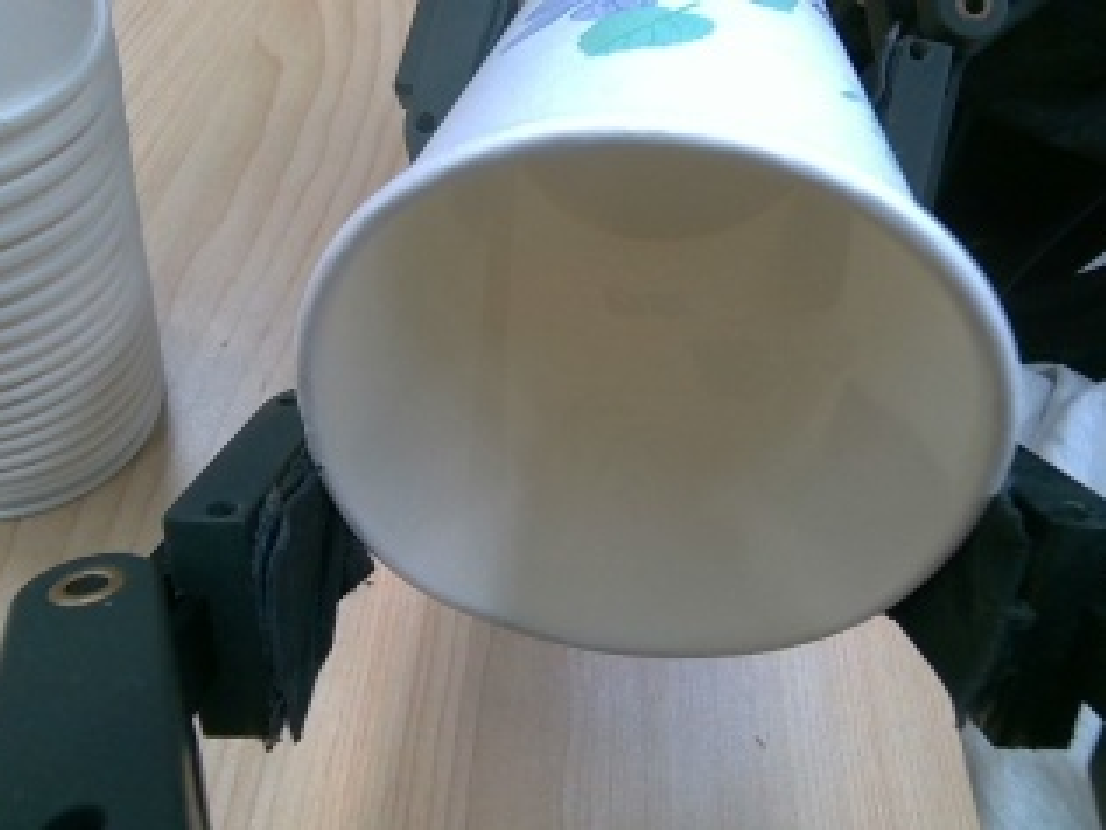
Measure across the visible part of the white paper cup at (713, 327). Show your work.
True size ~ 6.0 cm
Opposite edges: (302, 327), (1006, 327)
Apparent size = 1006 - 302 = 704 px
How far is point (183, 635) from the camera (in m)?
0.067
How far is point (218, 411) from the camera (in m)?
0.200
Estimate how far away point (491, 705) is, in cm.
17.8
